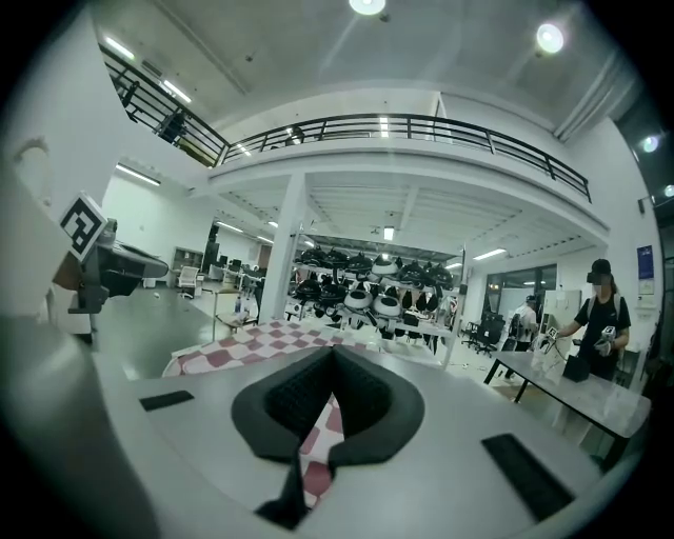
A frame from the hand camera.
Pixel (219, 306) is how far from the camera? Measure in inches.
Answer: 141.1 in
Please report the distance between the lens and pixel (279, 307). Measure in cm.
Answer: 189.3 cm
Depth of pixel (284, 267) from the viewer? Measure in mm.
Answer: 1891 mm
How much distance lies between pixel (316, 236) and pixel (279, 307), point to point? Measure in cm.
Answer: 101.3 cm
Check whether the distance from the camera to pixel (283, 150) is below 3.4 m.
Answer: yes
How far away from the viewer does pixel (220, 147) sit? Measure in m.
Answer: 2.712 m
